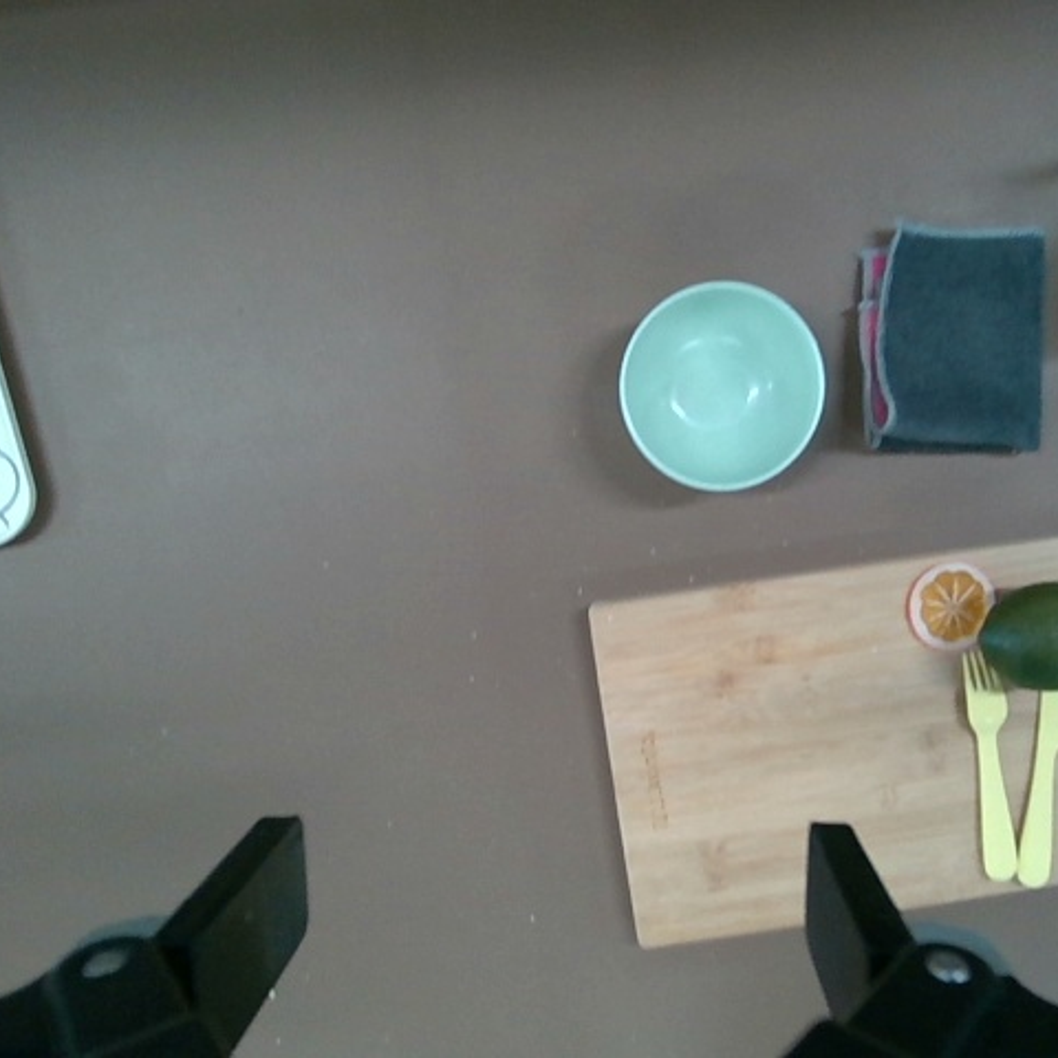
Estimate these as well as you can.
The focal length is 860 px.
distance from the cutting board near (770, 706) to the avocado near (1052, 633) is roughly 17.6 centimetres
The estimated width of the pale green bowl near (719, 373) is 12.0 centimetres.
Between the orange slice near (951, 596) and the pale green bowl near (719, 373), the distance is 20.8 centimetres.
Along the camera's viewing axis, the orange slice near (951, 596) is 55.1 centimetres out.
